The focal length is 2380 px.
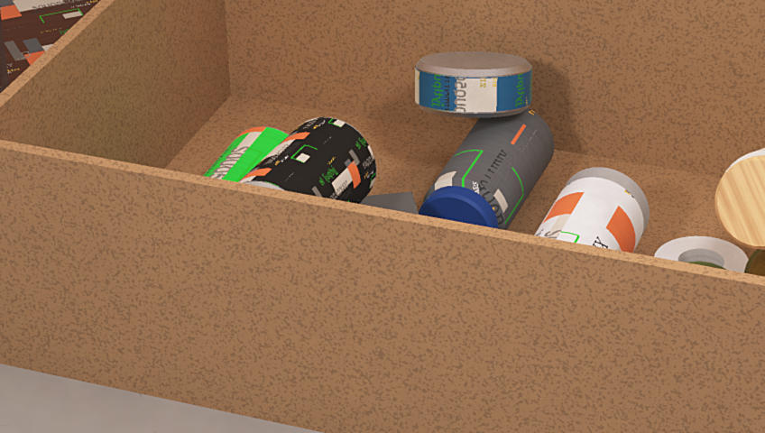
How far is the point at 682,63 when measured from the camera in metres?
1.739

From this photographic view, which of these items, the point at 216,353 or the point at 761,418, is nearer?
the point at 761,418

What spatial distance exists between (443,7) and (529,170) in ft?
0.523

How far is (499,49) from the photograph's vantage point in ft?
5.872

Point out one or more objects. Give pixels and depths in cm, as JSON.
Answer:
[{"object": "jar", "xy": [492, 171], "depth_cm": 167.4}]

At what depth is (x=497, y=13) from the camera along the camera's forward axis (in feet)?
5.822

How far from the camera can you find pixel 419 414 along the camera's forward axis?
1481 mm

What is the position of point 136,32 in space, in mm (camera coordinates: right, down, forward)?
(-178, -133, 1718)

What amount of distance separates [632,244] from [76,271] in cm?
38.5

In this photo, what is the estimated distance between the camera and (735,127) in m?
1.750

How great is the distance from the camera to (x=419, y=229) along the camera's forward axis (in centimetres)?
141.0

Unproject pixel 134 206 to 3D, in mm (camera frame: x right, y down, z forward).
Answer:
(-154, -6, 1481)

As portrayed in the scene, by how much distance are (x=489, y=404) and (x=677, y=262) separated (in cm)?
16.5

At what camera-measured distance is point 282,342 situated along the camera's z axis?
4.897ft

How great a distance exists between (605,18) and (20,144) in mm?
473

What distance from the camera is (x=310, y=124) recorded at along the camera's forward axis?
1.590 metres

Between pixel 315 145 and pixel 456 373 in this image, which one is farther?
pixel 315 145

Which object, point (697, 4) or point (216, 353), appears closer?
point (216, 353)
